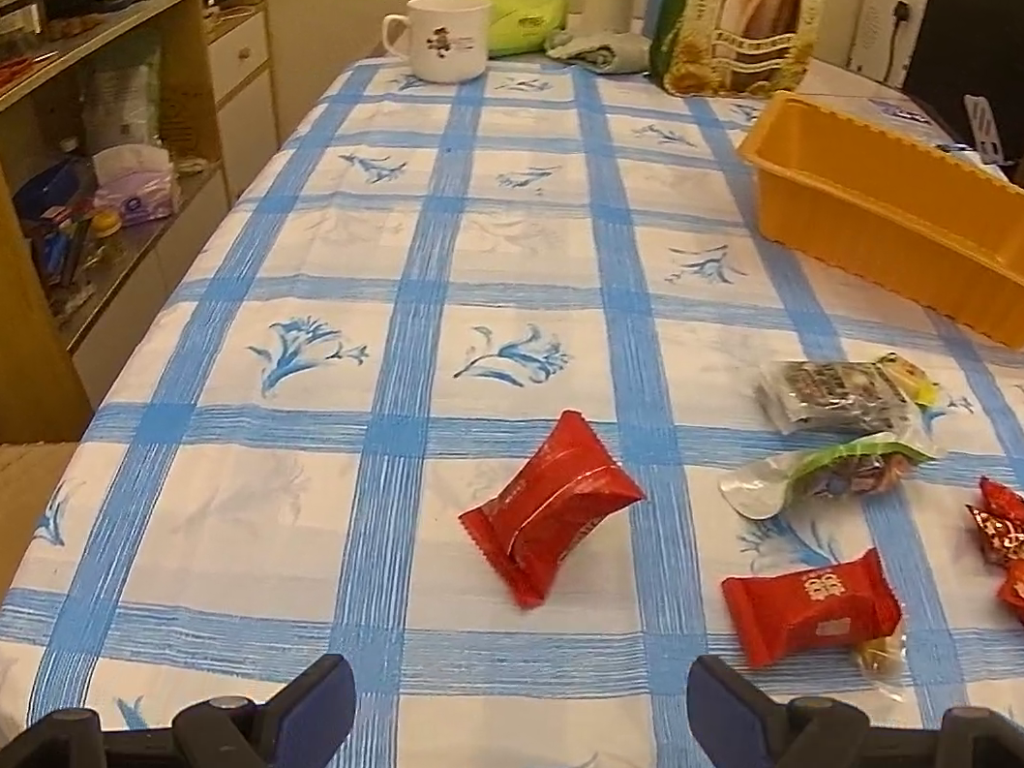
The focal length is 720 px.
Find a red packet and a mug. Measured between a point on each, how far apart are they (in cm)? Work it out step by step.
Red packet: pixel (569, 484), depth ≈ 26.2 cm
Mug: pixel (440, 34), depth ≈ 59.3 cm
Difference across the image ≈ 44.7 cm
Depth difference = 59.3 - 26.2 = 33.1 cm
Total distance = √(difference across the image² + depth difference²) = √(44.7² + 33.1²) = 55.6 cm
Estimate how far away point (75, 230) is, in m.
0.810
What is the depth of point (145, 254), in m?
0.973
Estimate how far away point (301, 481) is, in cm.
30.7
